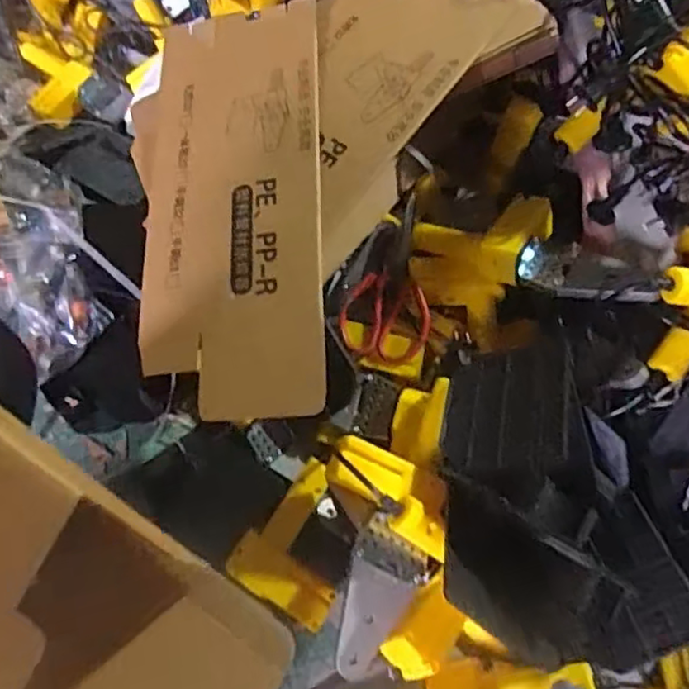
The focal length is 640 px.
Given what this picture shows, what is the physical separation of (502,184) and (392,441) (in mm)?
400

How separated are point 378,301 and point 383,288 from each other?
17 mm

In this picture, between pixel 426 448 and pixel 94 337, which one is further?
pixel 94 337

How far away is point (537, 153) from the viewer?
2.743 feet

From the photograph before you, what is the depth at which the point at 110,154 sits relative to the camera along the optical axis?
973 mm

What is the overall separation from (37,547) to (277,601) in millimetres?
489

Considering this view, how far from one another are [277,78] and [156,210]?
20.2 centimetres

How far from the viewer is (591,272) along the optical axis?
674 millimetres

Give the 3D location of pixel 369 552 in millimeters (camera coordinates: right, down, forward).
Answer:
(24, 190, 624)

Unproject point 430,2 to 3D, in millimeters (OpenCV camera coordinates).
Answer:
(100, -395, 707)

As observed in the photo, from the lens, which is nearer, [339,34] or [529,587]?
[529,587]

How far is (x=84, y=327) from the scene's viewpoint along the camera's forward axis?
834 mm

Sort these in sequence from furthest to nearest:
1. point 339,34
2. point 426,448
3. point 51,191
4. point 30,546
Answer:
point 51,191
point 339,34
point 426,448
point 30,546

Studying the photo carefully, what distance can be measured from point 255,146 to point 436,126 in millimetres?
278

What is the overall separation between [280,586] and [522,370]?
331 mm

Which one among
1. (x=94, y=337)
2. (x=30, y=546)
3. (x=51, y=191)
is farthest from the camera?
(x=51, y=191)

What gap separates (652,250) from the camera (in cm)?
70.2

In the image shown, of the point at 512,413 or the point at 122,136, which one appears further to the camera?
the point at 122,136

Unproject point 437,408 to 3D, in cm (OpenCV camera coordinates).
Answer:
(9.3, 6.1, 65.7)

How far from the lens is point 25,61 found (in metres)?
1.074

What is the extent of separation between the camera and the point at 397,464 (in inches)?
24.88

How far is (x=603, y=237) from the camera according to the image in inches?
28.47

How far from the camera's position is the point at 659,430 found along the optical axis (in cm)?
63.8
